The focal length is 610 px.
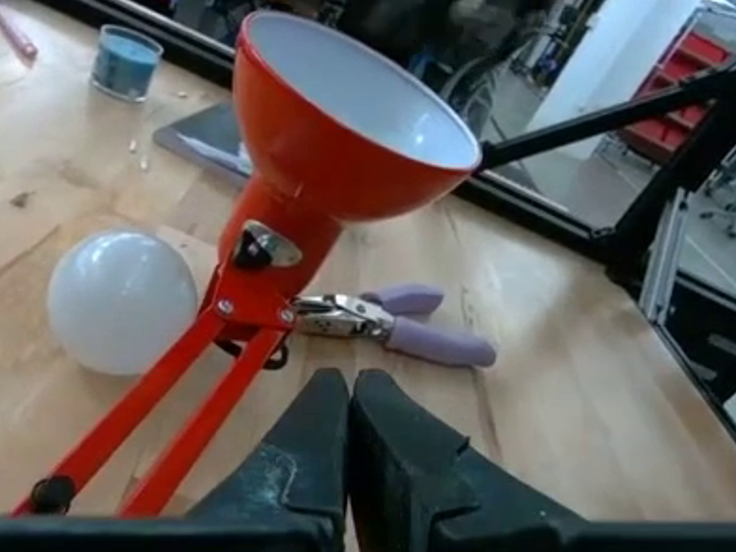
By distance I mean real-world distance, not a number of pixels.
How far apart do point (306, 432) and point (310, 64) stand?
25.8cm

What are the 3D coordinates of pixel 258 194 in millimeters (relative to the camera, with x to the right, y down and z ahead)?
(-52, -38, 283)

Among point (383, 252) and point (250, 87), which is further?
point (383, 252)

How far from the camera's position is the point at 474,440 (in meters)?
0.327

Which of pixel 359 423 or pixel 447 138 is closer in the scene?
pixel 359 423

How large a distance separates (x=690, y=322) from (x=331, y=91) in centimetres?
61.8

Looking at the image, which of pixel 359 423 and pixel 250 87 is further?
pixel 250 87

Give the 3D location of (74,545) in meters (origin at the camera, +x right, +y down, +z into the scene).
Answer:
(-0.016, 0.015, 0.032)

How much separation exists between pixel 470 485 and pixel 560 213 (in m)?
0.716

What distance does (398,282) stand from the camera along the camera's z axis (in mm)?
444

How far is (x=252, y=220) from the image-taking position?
0.284 m

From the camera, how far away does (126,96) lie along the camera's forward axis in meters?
0.467

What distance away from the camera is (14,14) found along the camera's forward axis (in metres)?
0.527

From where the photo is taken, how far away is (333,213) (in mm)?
261

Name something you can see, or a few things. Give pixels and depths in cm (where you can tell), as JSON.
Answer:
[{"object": "lightbulb", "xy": [122, 301], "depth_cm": 21.1}, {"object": "lamp shade", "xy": [346, 119]}]

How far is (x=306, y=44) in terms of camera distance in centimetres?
30.3

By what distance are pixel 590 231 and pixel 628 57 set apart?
3342 mm

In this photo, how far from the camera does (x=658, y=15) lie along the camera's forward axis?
138.89 inches
